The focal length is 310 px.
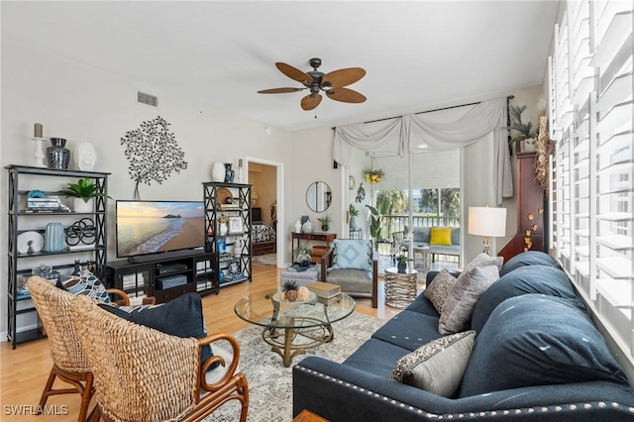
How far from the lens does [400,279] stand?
153 inches

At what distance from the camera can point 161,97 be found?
427 cm

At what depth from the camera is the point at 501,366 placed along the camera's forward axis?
0.95 meters

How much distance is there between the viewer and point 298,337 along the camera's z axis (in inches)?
114

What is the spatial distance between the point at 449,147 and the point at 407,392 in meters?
4.42

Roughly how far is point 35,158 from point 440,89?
4.85 metres

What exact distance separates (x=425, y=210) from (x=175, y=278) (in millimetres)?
3951

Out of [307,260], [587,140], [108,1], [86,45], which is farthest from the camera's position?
[307,260]

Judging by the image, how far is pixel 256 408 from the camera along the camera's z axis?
1941mm

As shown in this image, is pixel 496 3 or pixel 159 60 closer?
pixel 496 3

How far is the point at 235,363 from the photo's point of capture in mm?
1573

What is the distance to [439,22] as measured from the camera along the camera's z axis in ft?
8.88

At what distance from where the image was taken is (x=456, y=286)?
2.16 m

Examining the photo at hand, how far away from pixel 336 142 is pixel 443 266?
9.65 feet

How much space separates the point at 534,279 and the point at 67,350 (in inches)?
98.1

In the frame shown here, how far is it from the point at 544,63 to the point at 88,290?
16.2 feet

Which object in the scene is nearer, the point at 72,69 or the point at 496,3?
the point at 496,3

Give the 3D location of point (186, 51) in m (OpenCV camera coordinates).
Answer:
(-1.37, -1.68, 3.21)

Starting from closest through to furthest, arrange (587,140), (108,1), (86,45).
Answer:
(587,140)
(108,1)
(86,45)

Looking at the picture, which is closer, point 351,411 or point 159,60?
point 351,411

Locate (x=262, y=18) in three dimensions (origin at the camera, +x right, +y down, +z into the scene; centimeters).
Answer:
(-47, -166, 263)

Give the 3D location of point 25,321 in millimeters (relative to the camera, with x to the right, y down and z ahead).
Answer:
(-2980, 1128, 3119)

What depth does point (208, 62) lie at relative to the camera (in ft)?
11.4
